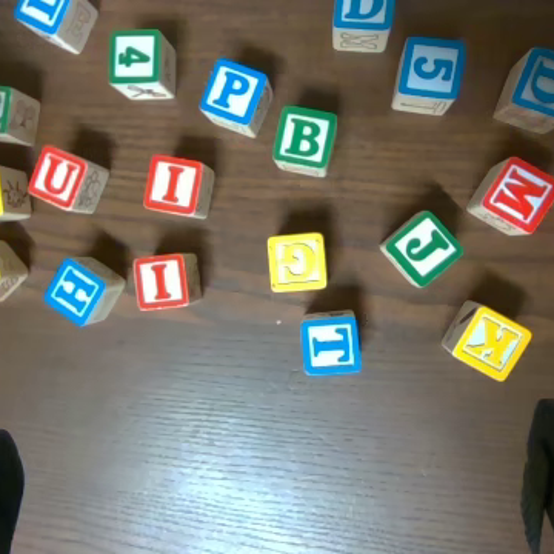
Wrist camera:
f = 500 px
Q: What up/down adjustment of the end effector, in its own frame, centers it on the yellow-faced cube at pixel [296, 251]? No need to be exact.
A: Down: 3 centimetres.
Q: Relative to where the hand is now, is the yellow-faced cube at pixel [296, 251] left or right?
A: Right.
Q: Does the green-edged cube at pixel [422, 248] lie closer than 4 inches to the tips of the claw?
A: No.
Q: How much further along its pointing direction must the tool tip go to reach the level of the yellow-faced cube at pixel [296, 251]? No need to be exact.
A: Roughly 18 centimetres.
